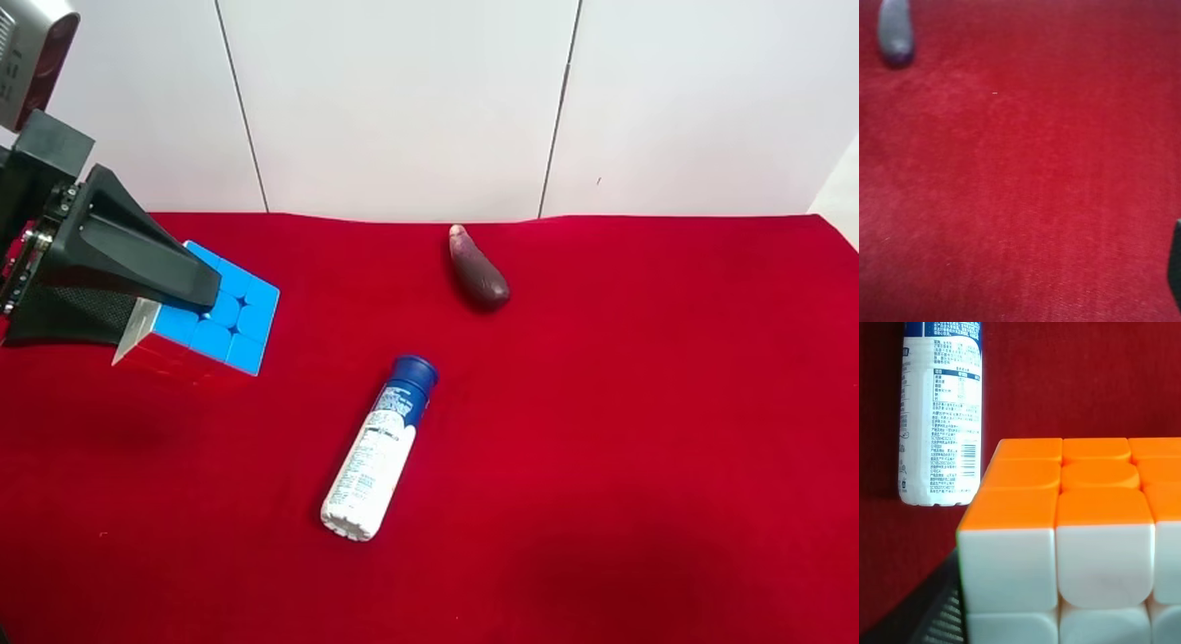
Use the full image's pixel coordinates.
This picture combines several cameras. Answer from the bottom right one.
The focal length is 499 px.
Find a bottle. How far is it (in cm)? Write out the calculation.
Position in the image: (941, 386)
Edges: (902, 384), (982, 385)
Apparent span = √((982 − 902)² + (385 − 384)²) = 80 px
True span ≈ 4.8 cm
Distance = focal length × true span / apparent span = 499 × 4.8 / 80 = 29.9 cm
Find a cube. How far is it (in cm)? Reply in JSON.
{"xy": [1105, 543], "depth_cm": 8.8}
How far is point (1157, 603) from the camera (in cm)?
9.5
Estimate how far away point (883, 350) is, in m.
0.325
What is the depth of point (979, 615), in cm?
8.8
